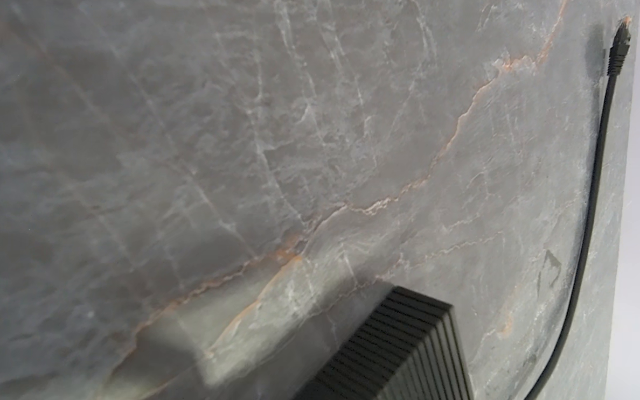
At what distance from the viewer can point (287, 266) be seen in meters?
0.116

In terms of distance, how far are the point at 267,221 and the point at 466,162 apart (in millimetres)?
114

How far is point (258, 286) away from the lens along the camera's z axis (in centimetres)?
10.9

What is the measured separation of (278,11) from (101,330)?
0.296 feet

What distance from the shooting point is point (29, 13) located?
77 mm

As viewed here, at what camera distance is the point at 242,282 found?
106 millimetres

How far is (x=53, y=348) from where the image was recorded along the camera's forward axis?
80 mm

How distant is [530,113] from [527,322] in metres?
0.136

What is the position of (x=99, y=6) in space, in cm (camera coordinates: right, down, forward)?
(-4.6, -3.7, 8.4)

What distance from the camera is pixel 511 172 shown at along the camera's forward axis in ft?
0.689

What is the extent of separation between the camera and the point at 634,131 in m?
0.426

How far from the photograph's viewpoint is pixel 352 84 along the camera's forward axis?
0.421 ft

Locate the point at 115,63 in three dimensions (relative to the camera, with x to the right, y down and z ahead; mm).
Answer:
(-44, -27, 85)

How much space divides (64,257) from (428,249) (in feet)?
0.436

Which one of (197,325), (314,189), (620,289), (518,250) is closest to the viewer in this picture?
(197,325)

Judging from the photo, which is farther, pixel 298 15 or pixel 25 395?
pixel 298 15

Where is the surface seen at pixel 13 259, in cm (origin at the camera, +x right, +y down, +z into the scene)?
(-6.0, 1.1, 7.6)

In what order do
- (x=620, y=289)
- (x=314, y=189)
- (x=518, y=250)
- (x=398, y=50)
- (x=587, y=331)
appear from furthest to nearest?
(x=620, y=289), (x=587, y=331), (x=518, y=250), (x=398, y=50), (x=314, y=189)

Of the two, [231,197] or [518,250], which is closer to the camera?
[231,197]

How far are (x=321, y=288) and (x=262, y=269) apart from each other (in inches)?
0.97

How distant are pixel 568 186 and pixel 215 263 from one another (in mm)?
286

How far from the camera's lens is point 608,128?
34.2cm
